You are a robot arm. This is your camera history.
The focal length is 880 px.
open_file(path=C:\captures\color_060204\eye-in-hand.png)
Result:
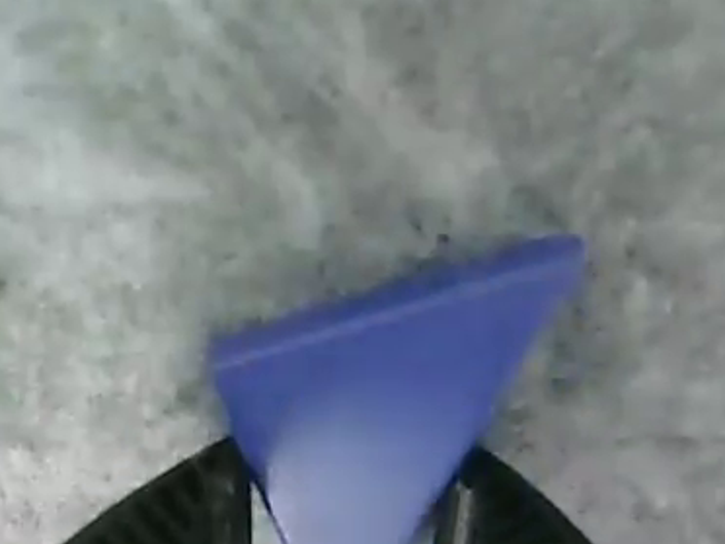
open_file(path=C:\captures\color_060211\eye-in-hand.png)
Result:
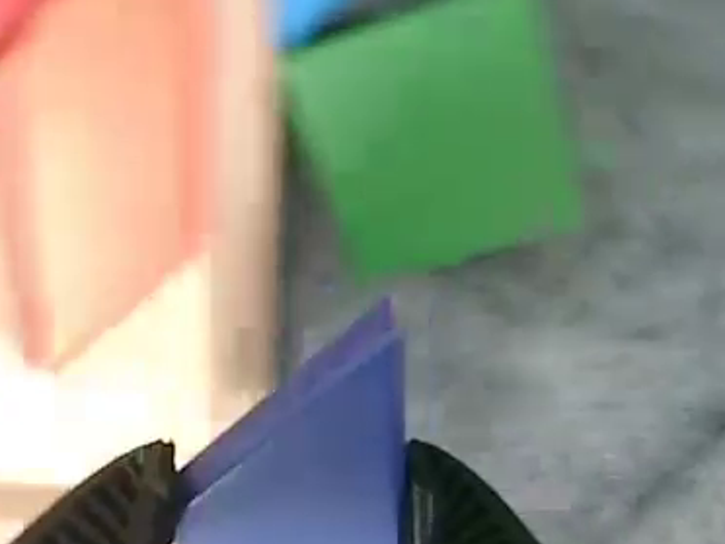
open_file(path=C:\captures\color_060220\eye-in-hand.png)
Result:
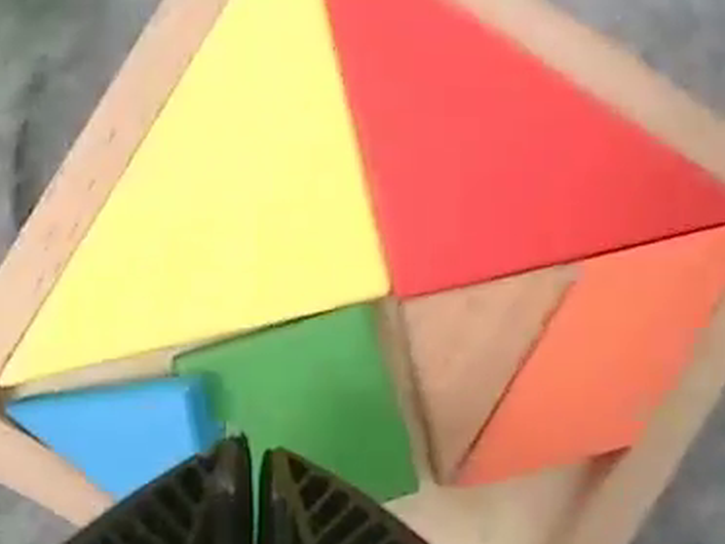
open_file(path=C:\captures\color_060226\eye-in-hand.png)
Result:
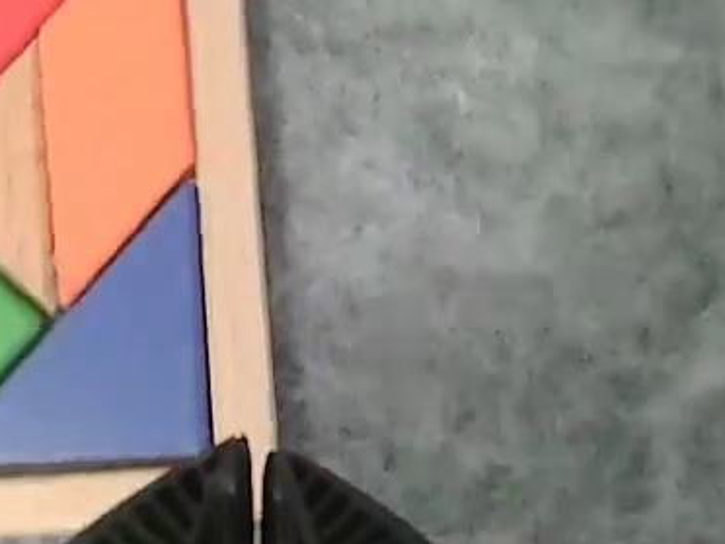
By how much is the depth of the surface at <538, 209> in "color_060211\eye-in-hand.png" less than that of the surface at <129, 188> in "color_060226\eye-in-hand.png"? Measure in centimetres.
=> 2.0cm
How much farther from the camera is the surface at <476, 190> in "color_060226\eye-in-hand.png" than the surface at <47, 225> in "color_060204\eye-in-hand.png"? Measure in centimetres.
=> 5.6cm
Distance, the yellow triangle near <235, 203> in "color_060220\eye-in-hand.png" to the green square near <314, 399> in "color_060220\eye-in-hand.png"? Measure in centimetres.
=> 3.8cm
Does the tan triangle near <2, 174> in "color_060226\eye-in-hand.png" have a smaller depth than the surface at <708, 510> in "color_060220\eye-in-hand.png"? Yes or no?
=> Yes
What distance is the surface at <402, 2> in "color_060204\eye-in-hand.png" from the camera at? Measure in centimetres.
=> 9.5cm
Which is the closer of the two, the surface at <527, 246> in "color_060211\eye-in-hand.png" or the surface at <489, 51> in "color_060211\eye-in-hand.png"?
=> The surface at <489, 51> in "color_060211\eye-in-hand.png"
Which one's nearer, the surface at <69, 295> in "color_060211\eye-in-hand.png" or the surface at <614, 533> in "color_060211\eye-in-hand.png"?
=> The surface at <69, 295> in "color_060211\eye-in-hand.png"
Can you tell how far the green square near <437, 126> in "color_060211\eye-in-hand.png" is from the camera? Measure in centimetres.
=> 12.7cm
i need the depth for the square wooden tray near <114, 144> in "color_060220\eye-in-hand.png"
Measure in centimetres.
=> 15.0cm
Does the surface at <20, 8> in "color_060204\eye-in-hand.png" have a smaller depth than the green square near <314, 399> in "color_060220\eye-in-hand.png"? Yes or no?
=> Yes
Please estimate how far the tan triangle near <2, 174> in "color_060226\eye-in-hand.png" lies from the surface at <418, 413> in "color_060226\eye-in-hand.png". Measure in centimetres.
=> 8.5cm
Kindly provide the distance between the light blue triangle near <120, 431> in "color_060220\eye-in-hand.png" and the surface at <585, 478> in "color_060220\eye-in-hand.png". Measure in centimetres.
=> 8.8cm
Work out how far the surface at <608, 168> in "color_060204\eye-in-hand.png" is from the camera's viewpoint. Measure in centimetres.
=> 10.3cm
